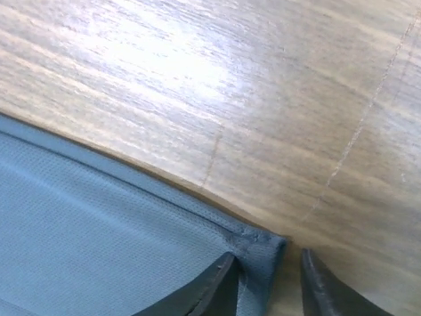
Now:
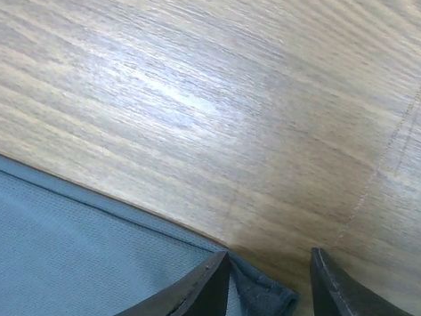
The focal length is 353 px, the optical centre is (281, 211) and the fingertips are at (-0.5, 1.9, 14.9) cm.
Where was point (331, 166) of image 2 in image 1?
[323, 96]
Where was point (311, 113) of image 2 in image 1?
[302, 37]
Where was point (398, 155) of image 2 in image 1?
[396, 83]
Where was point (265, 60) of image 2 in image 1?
out of view
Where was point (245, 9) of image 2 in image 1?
out of view
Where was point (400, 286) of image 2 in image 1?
[396, 227]
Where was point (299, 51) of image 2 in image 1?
out of view
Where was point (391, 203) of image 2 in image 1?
[387, 137]
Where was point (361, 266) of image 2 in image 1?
[355, 207]
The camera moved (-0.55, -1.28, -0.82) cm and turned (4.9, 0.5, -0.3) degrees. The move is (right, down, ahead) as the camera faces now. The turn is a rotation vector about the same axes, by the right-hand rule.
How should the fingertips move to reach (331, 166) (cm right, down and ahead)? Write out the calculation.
Same point in image 1: (323, 96)
Lens distortion: small
Corrected for the turn = (323, 96) rotated by (-4.9, -0.5, 0.3) degrees = (319, 129)
Disparity in y = 129 - 166 = -37 px
Pixels from centre = 129 - 211 = -82 px
Depth = (focal length × move down - pixels from centre × move ahead) / disparity = (353 × (-1.28) - (-82) × (-0.82)) / (-37) = (-451.84 - 67.24) / (-37) = -519.08 / (-37) = 14.0 cm
Right of the camera = (x - centre x) × depth / focal length = (331 - 281) × 14.0 / 353 = 2.0 cm
Down from the camera = (y - centre y) × depth / focal length = (166 - 211) × 14.0 / 353 = -1.8 cm
From the fingertips = (right, down, depth) - fingertips = (2.0, -1.8, 14.0) - (-0.5, 1.9, 14.9) = (2.5, -3.7, -0.9) cm
Would closing now pinch that exact spot? no
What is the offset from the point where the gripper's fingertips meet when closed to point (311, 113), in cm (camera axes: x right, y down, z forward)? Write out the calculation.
Same point in image 1: (302, 37)
Lens distortion: small
Corrected for the turn = (302, 37) rotated by (-4.9, -0.5, 0.3) degrees = (299, 73)
Disparity in y = 73 - 113 = -40 px
Pixels from centre = 73 - 211 = -138 px
Depth = (focal length × move down - pixels from centre × move ahead) / disparity = (353 × (-1.28) - (-138) × (-0.82)) / (-40) = (-451.84 - 113.16) / (-40) = -565 / (-40) = 14.1 cm
Right of the camera = (x - centre x) × depth / focal length = (311 - 281) × 14.1 / 353 = 1.2 cm
Down from the camera = (y - centre y) × depth / focal length = (113 - 211) × 14.1 / 353 = -3.9 cm
From the fingertips = (right, down, depth) - fingertips = (1.2, -3.9, 14.1) - (-0.5, 1.9, 14.9) = (1.7, -5.8, -0.8) cm
Would closing now pinch that exact spot? no
